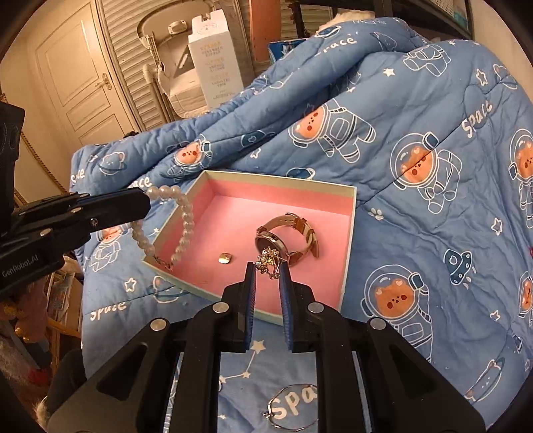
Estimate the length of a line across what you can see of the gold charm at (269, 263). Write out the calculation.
Real span ≈ 1.7 cm
Edges: (266, 273), (275, 249)
Span in pixels = √((275 - 266)² + (273 - 249)²) = 26 px
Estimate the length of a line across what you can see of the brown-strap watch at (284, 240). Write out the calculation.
Real span ≈ 6.4 cm
Edges: (257, 249), (314, 231)
Span in pixels = √((314 - 257)² + (249 - 231)²) = 60 px
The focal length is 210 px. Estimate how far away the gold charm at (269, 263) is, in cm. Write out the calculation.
Depth = focal length · real span / span in pixels = 210 · 1.7 / 26 = 13.7 cm
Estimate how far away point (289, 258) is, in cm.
19.7
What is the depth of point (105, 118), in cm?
140.6
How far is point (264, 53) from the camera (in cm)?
55.8
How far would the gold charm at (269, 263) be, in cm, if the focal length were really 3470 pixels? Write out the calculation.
Depth = focal length · real span / span in pixels = 3470 · 1.7 / 26 = 226.9 cm
